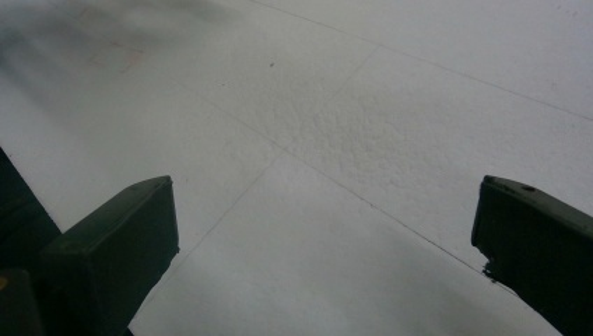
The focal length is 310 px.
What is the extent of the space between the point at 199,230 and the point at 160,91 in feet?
0.360

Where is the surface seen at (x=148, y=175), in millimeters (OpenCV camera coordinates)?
(-84, 5, 173)

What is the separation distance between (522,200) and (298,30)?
182mm

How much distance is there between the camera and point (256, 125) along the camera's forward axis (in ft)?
0.582

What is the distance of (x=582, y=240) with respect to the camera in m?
0.061

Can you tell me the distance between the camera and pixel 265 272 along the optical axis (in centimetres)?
13.6

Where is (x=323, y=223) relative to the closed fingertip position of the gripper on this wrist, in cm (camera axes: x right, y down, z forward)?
(0.4, 1.9, 2.9)

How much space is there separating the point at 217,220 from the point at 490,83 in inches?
6.37

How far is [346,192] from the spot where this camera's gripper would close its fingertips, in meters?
0.039

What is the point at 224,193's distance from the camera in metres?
0.159

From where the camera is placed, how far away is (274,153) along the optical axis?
16.6cm

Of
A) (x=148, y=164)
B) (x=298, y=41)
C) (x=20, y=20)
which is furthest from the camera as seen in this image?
(x=20, y=20)

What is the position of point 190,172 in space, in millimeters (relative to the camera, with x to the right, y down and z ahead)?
(-59, 3, 170)

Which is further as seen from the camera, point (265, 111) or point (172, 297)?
point (265, 111)

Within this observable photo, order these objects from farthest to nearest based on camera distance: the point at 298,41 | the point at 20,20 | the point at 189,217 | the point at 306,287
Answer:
the point at 20,20, the point at 298,41, the point at 189,217, the point at 306,287

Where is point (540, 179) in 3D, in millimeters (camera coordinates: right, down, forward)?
(109, 5, 134)

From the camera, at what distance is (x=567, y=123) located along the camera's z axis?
14.5 cm

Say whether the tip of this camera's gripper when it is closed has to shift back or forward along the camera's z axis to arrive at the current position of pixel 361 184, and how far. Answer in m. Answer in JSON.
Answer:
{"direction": "forward", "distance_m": 0.036}

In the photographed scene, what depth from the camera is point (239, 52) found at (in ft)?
0.696

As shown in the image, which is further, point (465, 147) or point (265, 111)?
point (265, 111)

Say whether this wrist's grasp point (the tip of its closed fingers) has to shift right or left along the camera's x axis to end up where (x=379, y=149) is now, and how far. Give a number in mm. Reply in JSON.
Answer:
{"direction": "right", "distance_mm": 34}

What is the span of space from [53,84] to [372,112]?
0.791 feet

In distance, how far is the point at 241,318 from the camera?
128 millimetres

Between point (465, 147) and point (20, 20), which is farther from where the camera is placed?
point (20, 20)

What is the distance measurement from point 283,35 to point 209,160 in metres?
0.106

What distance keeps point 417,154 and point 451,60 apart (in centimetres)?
6.8

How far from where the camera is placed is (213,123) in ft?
0.605
